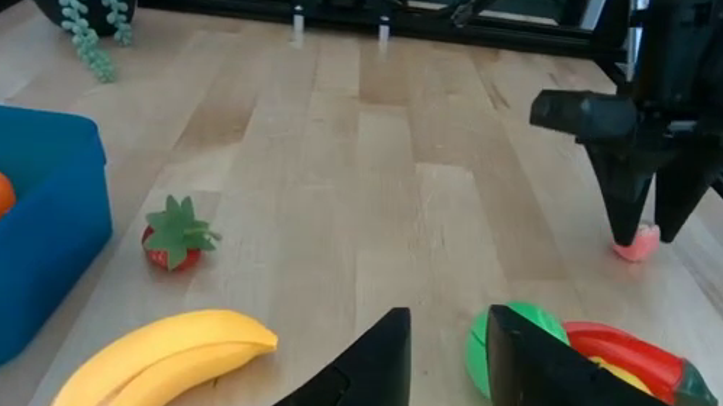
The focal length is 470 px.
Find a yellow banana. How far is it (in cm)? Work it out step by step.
Location: (196, 344)
Edges: (140, 329), (175, 396)
Size in pixels = √((175 − 140)² + (396 − 329)²) = 76 px
Real size ≈ 3.1 cm
Depth = focal length × real size ÷ size in pixels = 470 × 3.1 ÷ 76 = 19.2 cm
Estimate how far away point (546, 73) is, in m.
0.59
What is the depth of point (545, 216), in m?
0.36
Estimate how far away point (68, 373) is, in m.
0.21
